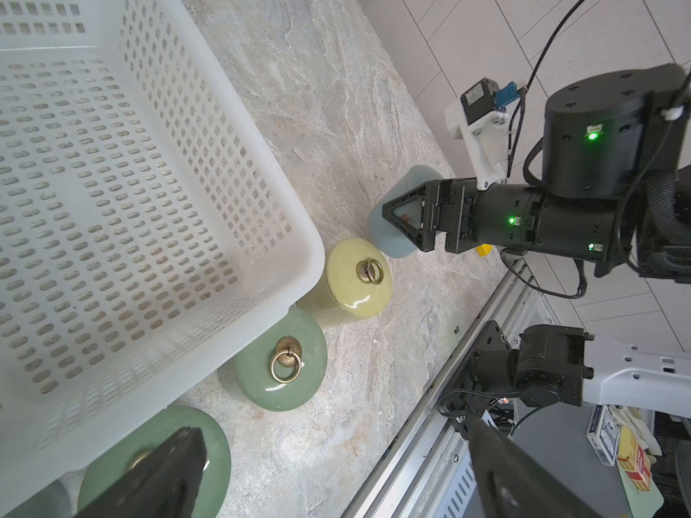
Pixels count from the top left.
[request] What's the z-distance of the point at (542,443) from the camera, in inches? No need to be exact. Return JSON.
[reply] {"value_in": 19}
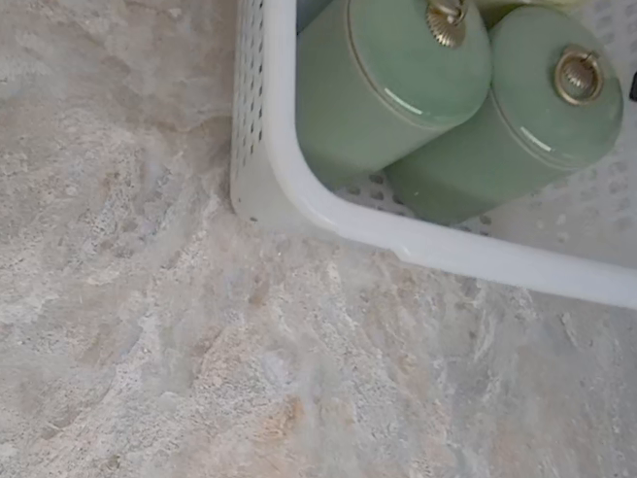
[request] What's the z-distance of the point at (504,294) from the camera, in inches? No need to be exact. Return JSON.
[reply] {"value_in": 18}
